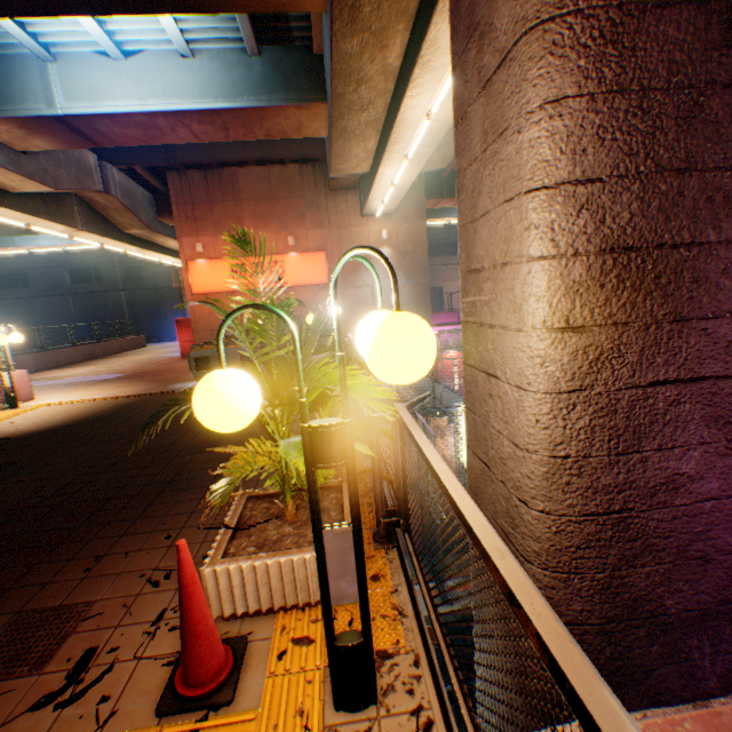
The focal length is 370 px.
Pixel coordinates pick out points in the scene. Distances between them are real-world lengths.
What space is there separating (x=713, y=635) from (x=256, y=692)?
10.0 ft

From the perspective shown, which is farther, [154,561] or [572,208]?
[154,561]

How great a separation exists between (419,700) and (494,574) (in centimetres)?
136

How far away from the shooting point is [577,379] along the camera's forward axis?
2.16m

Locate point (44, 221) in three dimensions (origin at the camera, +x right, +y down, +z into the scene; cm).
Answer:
(-1253, -563, 1424)

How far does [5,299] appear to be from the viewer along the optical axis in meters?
39.6

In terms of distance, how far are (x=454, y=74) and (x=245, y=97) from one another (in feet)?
32.1

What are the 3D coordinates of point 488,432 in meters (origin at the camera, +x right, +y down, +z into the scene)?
(0.98, 0.53, 2.92)

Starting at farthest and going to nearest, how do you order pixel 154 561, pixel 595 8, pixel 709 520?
pixel 154 561
pixel 709 520
pixel 595 8

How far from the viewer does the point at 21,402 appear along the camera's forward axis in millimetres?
10586

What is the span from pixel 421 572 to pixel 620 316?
2161 mm

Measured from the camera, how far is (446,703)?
203cm

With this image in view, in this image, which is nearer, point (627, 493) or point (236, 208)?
point (627, 493)

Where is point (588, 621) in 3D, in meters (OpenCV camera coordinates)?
(1.48, 1.70, 2.43)

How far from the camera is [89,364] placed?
65.0ft

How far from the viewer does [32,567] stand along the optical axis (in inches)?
128

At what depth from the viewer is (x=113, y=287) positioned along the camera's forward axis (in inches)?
1592

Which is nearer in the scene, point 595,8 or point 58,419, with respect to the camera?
point 595,8

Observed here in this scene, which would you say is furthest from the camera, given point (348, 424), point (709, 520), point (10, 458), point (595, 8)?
point (10, 458)

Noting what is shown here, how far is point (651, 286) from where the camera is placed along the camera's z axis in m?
2.08

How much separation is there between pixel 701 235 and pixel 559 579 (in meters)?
2.25

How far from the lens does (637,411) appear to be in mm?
2197

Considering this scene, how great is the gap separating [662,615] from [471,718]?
5.60ft
